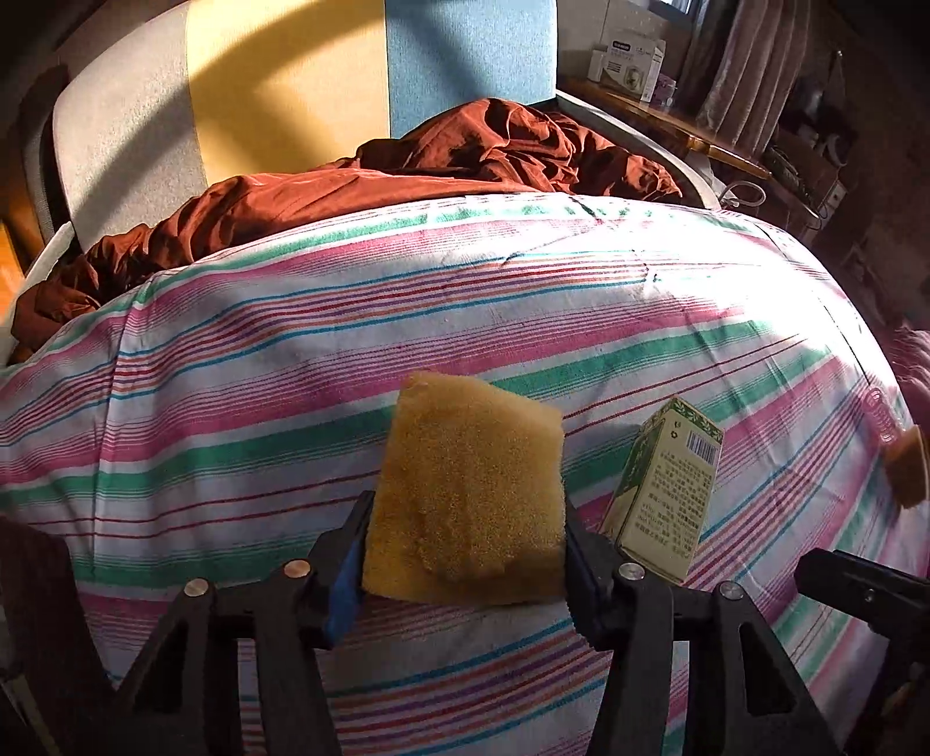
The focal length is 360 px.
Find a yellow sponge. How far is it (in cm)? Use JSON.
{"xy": [469, 499], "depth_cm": 9.5}
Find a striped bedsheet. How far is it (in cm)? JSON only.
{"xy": [201, 423], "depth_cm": 12.9}
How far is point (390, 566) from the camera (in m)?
0.089
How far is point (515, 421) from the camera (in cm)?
10.4
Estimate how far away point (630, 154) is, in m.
0.378
